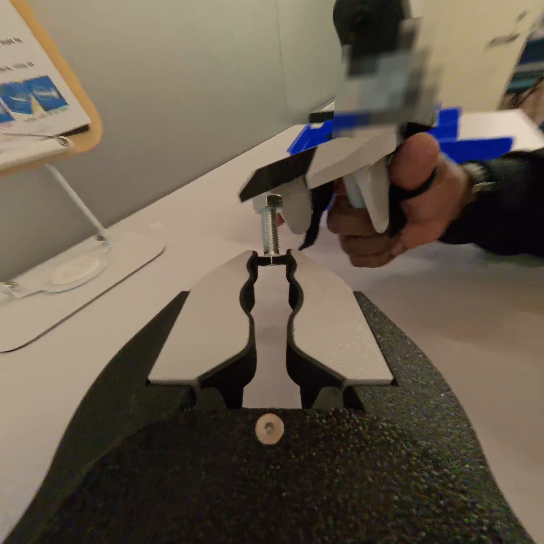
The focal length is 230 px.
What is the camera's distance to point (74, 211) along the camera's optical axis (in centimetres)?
42.4

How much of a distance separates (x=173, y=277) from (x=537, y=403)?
36.5 centimetres

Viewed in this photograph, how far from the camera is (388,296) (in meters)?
0.24

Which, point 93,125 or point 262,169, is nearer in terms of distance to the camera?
point 262,169

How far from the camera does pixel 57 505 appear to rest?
0.138 ft

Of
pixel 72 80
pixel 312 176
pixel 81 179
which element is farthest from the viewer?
pixel 81 179

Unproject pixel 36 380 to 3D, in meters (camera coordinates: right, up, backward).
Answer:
(-0.223, -0.104, -0.219)

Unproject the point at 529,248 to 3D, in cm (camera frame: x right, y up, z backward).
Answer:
(25.5, 2.3, -22.7)

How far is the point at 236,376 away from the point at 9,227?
50.0 centimetres

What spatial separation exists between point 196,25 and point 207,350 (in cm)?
78.6

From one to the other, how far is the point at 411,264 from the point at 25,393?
0.42 meters

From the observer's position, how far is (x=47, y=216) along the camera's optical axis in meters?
0.39

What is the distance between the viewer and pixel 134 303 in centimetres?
28.7

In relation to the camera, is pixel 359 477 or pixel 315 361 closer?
pixel 359 477

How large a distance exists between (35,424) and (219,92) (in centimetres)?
77.6

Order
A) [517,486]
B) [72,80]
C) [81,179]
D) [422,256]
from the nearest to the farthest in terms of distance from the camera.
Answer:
[517,486], [422,256], [72,80], [81,179]

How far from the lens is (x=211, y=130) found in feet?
2.14

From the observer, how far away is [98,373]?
8.56 inches

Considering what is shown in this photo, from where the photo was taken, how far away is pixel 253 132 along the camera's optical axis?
0.81m

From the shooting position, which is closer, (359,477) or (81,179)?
(359,477)

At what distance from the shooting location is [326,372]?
66mm

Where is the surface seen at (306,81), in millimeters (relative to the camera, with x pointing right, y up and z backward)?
(157, 851, -1036)

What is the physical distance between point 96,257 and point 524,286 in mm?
551
